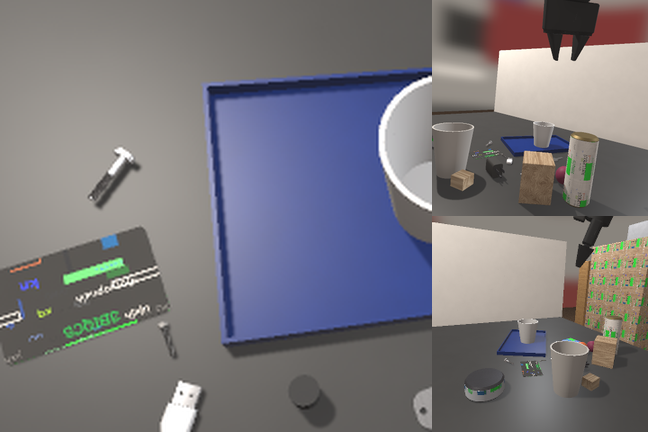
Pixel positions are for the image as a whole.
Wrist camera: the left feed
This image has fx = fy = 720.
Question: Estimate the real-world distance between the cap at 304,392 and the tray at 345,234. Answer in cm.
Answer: roughly 9.9cm

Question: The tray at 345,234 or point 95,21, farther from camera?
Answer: point 95,21

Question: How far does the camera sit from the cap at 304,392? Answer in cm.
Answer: roughly 38.6cm

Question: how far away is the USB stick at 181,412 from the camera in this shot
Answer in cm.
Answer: roughly 40.7cm

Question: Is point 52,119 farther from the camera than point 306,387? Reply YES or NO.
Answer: YES

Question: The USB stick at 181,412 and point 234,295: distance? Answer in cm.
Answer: roughly 6.9cm

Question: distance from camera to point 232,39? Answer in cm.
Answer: roughly 49.1cm

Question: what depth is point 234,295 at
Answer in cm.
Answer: roughly 42.9cm

